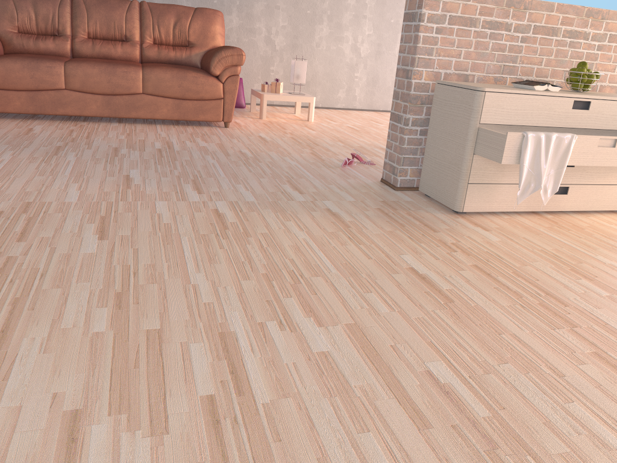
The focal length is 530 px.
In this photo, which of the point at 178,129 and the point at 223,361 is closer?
the point at 223,361

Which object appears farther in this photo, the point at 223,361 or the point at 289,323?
the point at 289,323

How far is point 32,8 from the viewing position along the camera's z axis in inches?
175

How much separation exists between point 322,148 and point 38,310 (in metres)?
2.84

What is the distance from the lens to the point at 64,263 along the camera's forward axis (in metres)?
1.72

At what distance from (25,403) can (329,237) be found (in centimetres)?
132

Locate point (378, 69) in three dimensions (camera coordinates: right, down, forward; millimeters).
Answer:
(851, -1986, 6535)

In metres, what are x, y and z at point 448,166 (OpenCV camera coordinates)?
(0.70, -0.33, 2.68)

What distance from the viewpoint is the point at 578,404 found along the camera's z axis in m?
1.24

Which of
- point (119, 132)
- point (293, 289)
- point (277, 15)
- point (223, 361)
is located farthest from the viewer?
point (277, 15)

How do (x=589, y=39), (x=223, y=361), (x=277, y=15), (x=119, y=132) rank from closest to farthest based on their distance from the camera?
(x=223, y=361) < (x=589, y=39) < (x=119, y=132) < (x=277, y=15)

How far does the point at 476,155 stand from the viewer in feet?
8.34

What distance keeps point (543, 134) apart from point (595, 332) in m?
1.07

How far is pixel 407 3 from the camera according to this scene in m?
2.84

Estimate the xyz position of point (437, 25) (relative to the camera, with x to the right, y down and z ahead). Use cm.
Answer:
(66, -106, 274)

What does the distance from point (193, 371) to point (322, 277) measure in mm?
667

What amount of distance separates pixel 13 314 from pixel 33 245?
500 millimetres

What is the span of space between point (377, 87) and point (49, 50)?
3.72 metres

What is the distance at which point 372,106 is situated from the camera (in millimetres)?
6683

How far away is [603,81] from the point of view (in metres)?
3.16

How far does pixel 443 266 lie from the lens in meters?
1.98

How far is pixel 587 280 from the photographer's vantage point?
1.98 m

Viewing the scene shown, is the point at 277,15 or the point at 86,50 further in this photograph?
the point at 277,15
